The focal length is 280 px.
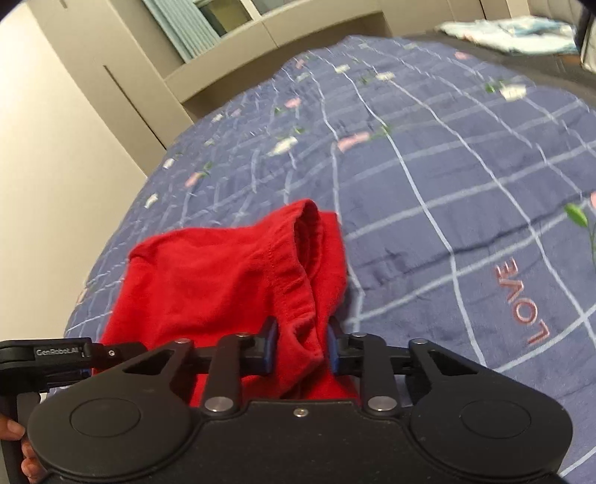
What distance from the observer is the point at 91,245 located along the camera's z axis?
116.3cm

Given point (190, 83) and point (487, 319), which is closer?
point (487, 319)

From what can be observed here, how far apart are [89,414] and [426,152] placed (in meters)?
0.285

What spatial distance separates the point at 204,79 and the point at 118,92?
60.2cm

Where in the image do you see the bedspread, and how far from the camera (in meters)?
[447, 178], 0.198 meters

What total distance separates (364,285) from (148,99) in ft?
6.028

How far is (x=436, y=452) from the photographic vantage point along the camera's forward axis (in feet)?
0.126

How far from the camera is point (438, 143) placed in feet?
0.764

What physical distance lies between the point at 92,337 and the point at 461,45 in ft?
3.667

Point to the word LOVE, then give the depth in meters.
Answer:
[522, 302], 0.120 meters

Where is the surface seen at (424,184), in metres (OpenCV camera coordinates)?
(0.099, -0.058, 0.205)

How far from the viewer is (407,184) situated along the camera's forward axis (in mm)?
213

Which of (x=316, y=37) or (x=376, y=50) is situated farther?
(x=316, y=37)

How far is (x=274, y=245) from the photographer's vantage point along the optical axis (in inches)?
5.93

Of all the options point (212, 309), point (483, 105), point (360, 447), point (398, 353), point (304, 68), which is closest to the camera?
point (360, 447)

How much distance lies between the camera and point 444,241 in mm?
168

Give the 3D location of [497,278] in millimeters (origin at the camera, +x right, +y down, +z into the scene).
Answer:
(116, 13, 136)

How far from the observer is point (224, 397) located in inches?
2.31

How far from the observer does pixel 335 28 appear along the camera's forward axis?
4.105 ft
